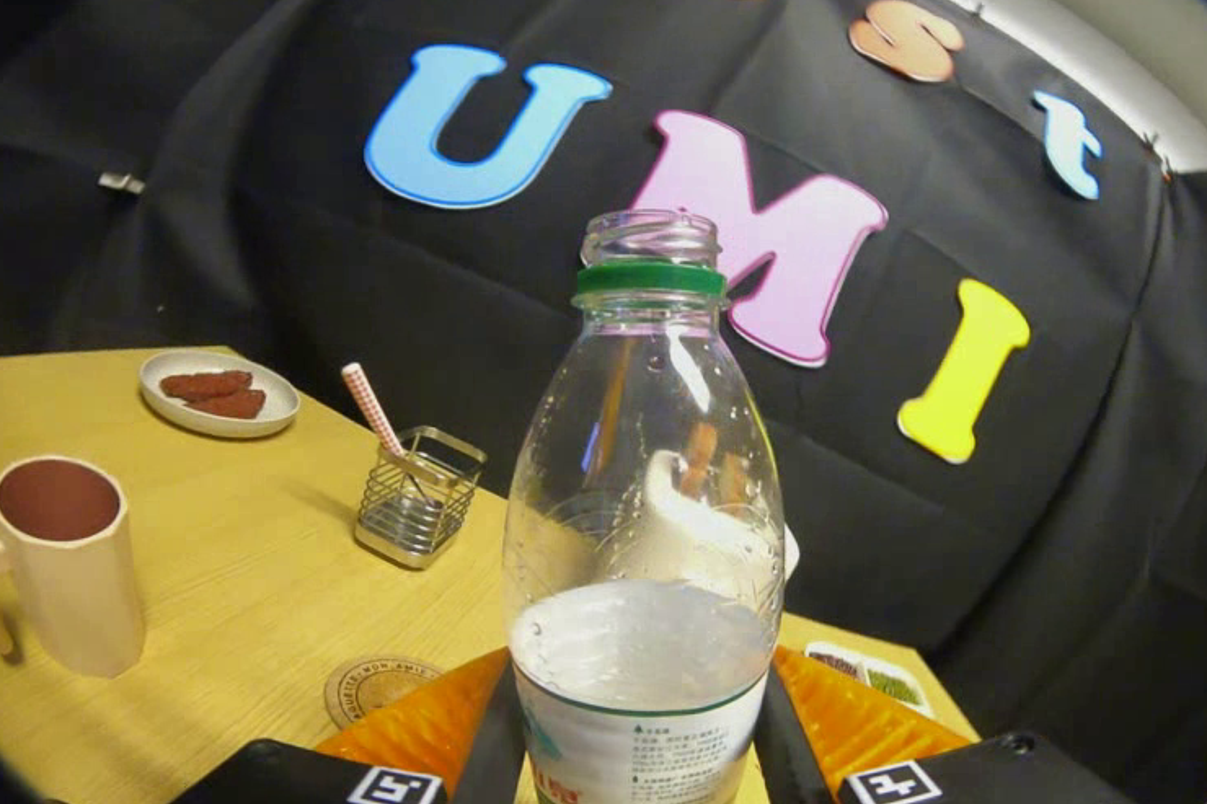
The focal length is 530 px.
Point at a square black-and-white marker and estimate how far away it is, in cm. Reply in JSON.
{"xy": [393, 790], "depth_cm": 6.3}
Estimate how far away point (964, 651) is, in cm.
71.7
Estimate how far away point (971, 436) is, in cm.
67.8
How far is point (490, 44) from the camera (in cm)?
57.1
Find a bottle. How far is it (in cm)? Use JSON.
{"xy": [640, 558], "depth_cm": 9.5}
